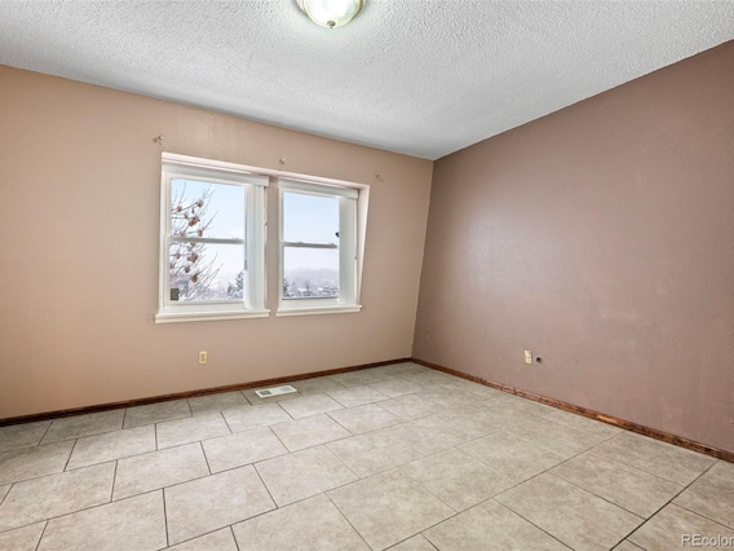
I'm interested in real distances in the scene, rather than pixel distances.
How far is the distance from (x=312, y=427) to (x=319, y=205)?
2407 millimetres

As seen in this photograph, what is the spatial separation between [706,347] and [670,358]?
0.21 m

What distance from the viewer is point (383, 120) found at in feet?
11.1

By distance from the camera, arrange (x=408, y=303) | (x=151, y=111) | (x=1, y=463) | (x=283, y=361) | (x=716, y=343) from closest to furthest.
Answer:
(x=1, y=463)
(x=716, y=343)
(x=151, y=111)
(x=283, y=361)
(x=408, y=303)

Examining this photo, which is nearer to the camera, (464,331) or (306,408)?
(306,408)

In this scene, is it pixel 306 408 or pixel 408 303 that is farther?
pixel 408 303

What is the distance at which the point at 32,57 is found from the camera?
231cm

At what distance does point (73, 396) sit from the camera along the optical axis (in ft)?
8.79

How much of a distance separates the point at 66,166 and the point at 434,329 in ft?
12.7

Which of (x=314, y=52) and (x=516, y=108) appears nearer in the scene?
(x=314, y=52)

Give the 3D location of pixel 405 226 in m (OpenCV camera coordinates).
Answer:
(0.47, -0.60, 4.44)

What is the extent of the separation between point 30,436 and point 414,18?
364cm

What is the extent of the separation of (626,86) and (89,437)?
4.65 meters

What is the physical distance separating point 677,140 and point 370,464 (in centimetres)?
300

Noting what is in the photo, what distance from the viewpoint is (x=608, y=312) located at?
2.89 metres

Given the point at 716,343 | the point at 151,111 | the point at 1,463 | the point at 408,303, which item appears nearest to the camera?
the point at 1,463

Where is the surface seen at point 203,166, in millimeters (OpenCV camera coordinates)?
(-1548, -1029, 3277)

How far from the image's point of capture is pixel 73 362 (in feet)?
8.76

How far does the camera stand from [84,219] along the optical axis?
8.74ft

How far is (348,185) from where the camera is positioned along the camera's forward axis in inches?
160

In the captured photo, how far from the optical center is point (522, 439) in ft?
8.33

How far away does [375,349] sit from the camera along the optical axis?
14.3 feet

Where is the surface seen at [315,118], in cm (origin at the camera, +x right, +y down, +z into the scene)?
(-49, -148, 332)
